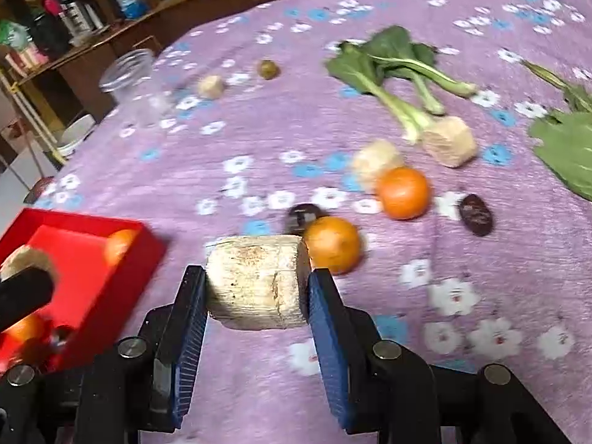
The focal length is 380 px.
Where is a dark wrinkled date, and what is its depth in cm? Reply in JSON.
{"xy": [475, 214], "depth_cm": 19.1}
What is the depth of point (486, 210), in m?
0.187
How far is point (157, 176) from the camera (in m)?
0.380
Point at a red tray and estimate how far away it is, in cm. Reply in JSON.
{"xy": [112, 291], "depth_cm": 24.4}
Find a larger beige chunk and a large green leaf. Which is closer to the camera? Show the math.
Larger beige chunk: pixel (258, 275), depth ~ 11.5 cm
Large green leaf: pixel (570, 142), depth ~ 19.0 cm
Comparison: 11.5 < 19.0
Closer to the camera: larger beige chunk
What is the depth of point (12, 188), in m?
2.708
